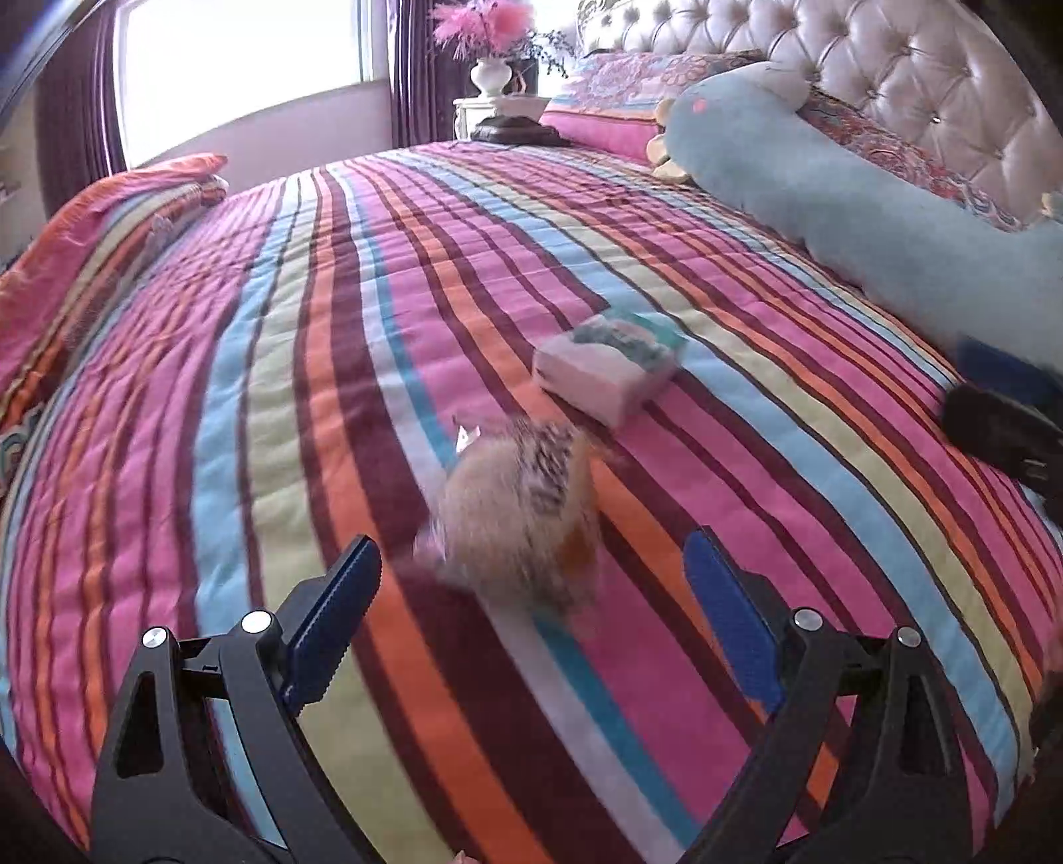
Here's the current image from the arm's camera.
width (the crumpled tan snack wrapper):
57 mm
depth to the crumpled tan snack wrapper:
132 mm
sensor-to-striped bedspread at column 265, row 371 distance:
214 mm
